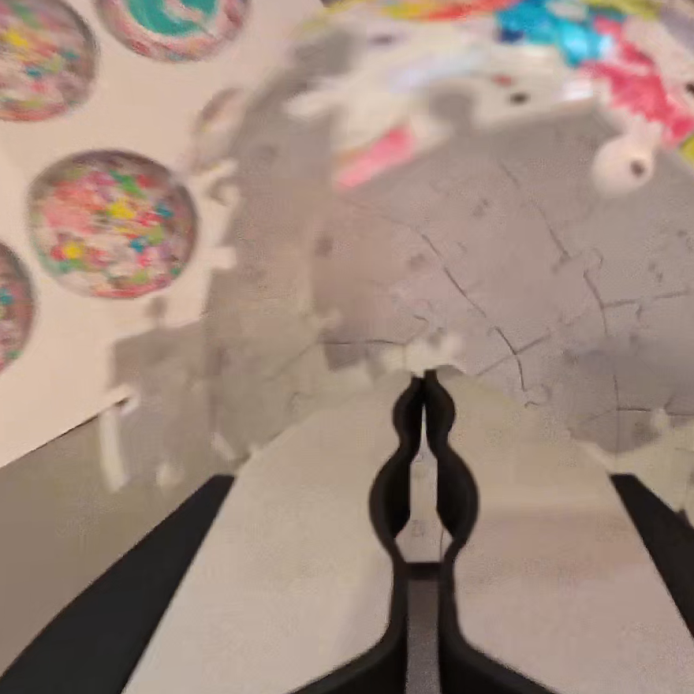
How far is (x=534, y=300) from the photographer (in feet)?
0.317

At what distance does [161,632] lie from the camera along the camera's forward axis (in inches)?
2.82

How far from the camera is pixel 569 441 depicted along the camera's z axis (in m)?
0.097

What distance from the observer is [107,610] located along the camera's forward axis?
7.6cm

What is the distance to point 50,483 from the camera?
18.2cm

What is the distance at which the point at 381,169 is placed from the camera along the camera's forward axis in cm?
8.2

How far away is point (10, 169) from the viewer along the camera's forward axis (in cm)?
20.3

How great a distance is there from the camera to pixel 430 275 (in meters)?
0.104

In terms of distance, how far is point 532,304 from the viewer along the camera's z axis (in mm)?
97
